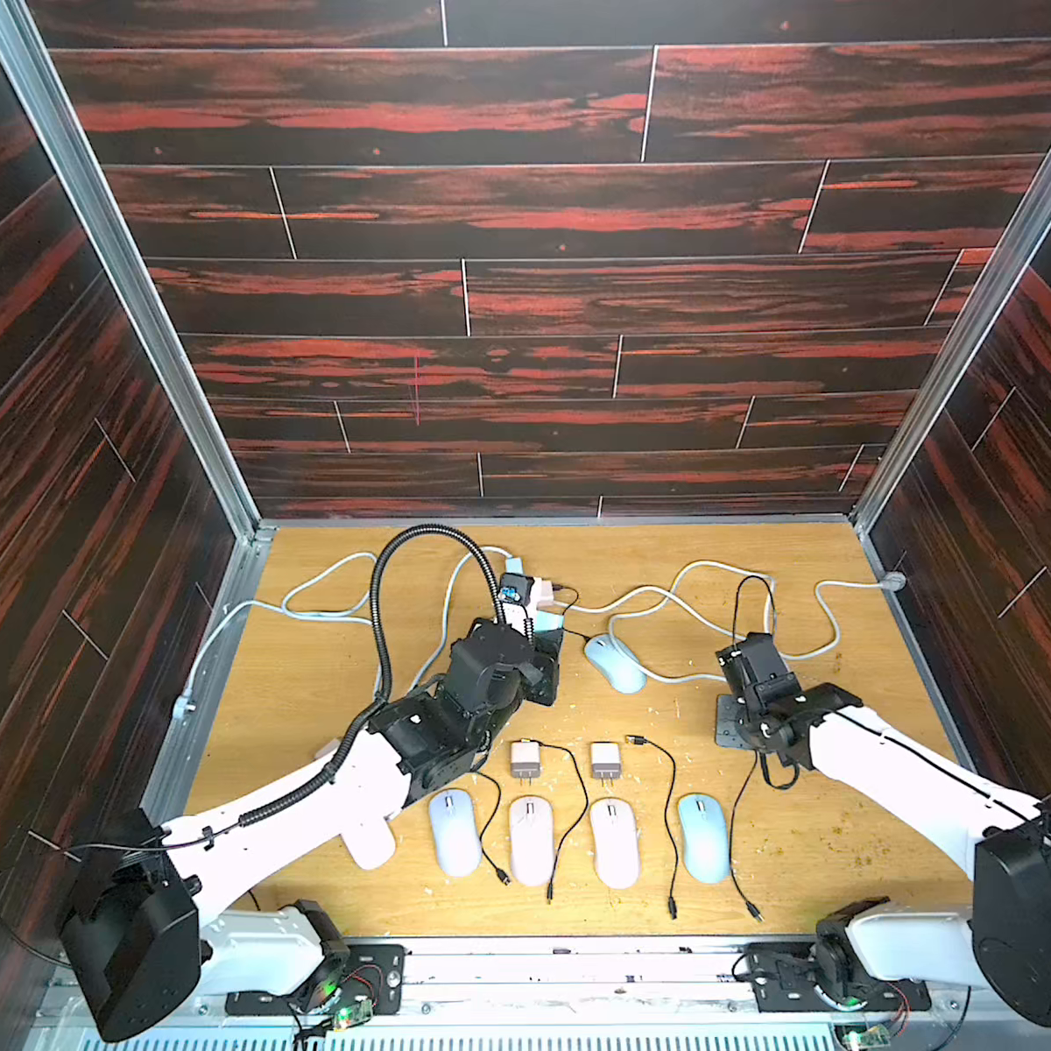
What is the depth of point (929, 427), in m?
1.068
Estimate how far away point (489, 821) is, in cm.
87.3
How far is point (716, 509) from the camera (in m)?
1.244
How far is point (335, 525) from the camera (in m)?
1.245
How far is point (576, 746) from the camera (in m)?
0.939
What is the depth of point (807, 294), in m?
0.906
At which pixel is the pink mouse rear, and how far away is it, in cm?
(614, 831), 84.3 cm
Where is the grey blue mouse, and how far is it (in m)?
(706, 849), 0.834 m
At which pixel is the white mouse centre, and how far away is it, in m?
(453, 812), 0.848 m
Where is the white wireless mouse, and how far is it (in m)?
(370, 842), 0.843 m
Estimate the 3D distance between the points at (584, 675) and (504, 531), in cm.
34.5
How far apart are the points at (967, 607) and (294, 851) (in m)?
0.992
